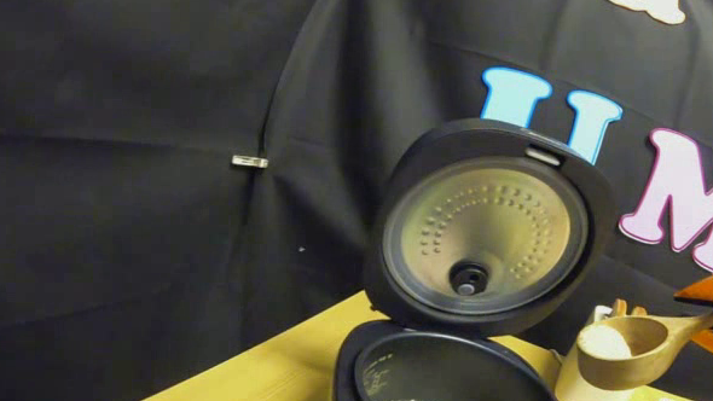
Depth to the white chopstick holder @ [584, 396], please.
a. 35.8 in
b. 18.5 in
b.
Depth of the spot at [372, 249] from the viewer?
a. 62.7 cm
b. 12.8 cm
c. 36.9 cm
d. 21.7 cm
c.
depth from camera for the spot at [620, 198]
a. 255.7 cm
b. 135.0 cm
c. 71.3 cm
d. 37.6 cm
c.
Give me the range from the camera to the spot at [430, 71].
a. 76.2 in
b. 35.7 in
b.
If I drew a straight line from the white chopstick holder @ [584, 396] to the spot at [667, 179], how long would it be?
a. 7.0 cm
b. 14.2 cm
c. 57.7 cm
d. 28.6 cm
c.
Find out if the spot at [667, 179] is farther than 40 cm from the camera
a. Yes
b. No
a.
